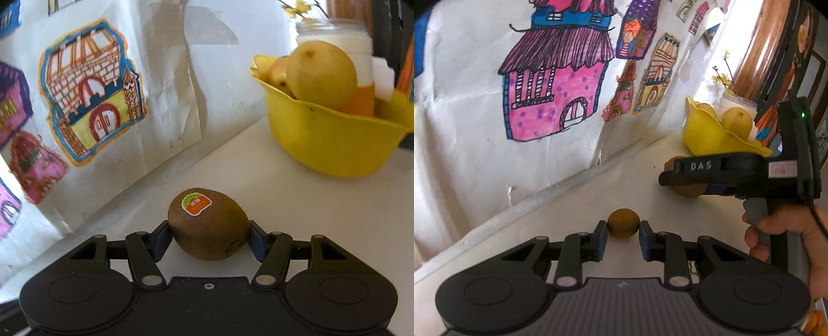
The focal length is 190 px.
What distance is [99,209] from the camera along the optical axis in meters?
0.16

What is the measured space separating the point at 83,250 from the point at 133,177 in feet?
0.35

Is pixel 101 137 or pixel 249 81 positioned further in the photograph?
pixel 249 81

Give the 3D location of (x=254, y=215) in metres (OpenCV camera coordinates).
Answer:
(0.041, 0.034, 0.170)

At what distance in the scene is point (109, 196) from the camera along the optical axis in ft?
0.53

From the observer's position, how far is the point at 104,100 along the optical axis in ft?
0.40

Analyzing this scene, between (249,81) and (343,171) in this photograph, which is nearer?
(343,171)

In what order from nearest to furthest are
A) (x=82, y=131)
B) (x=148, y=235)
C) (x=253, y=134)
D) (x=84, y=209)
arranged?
(x=148, y=235)
(x=82, y=131)
(x=84, y=209)
(x=253, y=134)

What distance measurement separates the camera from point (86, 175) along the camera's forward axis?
137 millimetres

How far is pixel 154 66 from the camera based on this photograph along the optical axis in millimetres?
138

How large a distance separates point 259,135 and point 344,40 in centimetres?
16.4

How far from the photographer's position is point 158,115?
164 mm

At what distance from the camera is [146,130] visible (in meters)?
0.16

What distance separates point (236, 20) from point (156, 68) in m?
0.12

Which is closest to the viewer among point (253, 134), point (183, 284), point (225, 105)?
point (183, 284)

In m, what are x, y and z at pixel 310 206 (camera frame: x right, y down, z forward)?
(0.094, 0.026, 0.163)

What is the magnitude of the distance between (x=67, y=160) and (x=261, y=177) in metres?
0.18

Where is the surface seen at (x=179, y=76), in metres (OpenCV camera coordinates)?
(-0.027, -0.094, 0.160)

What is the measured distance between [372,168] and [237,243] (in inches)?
6.36

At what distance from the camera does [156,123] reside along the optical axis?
0.543ft

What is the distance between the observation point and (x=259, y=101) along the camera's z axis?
24.9cm

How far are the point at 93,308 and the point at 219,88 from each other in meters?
0.22

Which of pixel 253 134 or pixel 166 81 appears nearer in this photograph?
pixel 166 81
